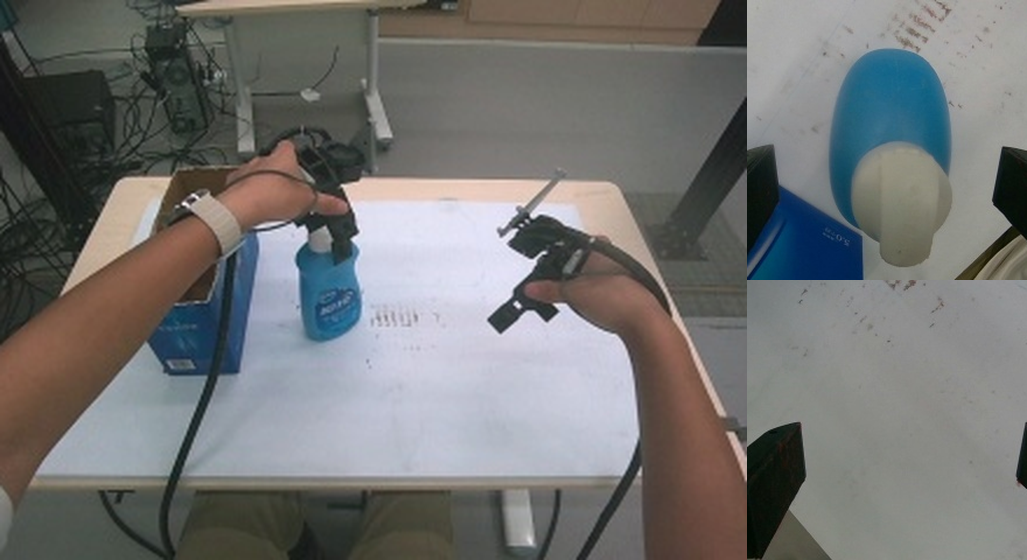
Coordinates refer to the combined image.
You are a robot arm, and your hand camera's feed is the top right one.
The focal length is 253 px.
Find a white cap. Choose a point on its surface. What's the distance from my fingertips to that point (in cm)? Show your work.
Where the fingertips would meet: pixel (883, 155), depth ≈ 11.2 cm
White cap: pixel (901, 197), depth ≈ 7.5 cm
Ahead = object depth - fingertip depth = 7.5 - 11.2 = -3.7 cm
Right of the fingertips ≈ 0.2 cm
Down from the fingertips ≈ 1.0 cm
Straight-line distance = √(ahead² + right² + down²) = √((-3.7)² + 0.2² + 1.0²) = 3.8 cm
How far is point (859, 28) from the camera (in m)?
0.249
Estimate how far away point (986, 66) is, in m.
0.264
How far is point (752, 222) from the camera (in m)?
0.081
